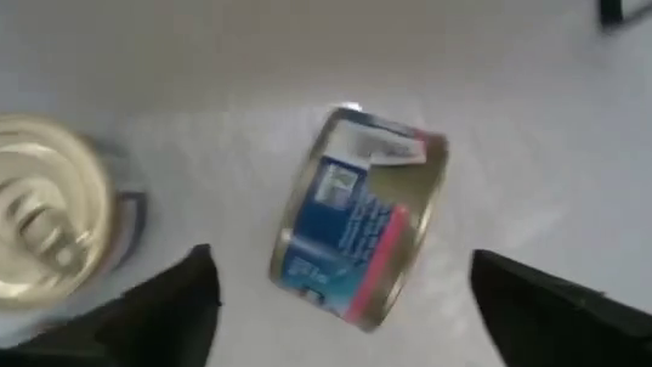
Is the gold-lidded can positioned to the left or right of the gripper in this frame?
1: right
2: left
Answer:
2: left
How far must the jaws travel forward to reach the level of the gold-lidded can?
1: 0.058 m
2: 0.030 m
3: 0.114 m
4: 0.015 m
Answer:
1: 0.058 m
